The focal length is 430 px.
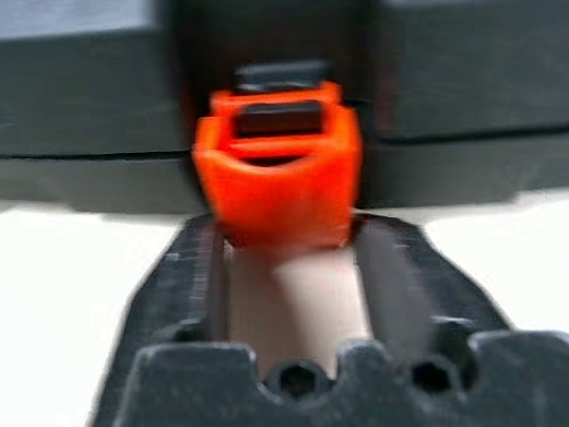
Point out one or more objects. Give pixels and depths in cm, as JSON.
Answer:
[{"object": "orange latch", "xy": [277, 164], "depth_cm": 8.1}]

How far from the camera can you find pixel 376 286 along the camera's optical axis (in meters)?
0.085

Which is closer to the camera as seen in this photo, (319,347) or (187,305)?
(187,305)

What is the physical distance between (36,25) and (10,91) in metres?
0.015

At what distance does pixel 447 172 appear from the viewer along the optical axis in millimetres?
95

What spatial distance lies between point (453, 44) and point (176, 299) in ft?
0.186

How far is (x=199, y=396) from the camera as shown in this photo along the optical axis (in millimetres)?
51

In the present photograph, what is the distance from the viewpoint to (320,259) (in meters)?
0.109

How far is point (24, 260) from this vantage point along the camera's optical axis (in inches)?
4.57

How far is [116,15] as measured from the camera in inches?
2.46

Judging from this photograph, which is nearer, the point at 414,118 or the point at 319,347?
the point at 414,118

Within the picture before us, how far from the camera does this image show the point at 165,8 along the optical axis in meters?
0.064

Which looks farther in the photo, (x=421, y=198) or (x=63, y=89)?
(x=421, y=198)

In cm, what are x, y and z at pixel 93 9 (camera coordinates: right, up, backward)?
(-2.9, 3.1, -6.3)

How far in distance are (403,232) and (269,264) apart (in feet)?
0.121

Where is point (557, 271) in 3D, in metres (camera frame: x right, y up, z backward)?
(0.063, -0.013, -0.102)

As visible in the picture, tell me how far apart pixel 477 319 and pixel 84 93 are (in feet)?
0.238

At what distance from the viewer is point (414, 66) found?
0.069 m
